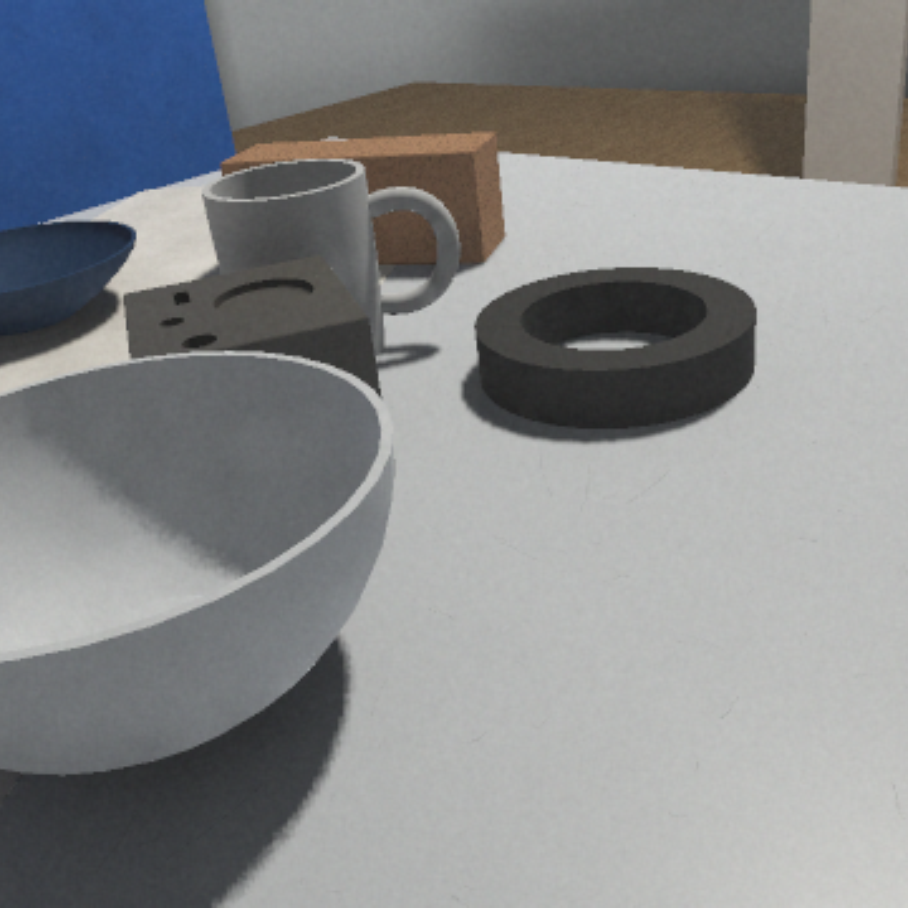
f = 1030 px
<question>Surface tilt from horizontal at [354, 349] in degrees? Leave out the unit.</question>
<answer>90</answer>
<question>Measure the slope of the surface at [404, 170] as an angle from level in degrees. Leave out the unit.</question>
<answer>89</answer>
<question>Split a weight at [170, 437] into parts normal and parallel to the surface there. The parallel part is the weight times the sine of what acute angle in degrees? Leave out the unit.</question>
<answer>69</answer>
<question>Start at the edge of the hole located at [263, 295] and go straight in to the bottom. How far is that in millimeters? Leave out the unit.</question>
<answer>3</answer>
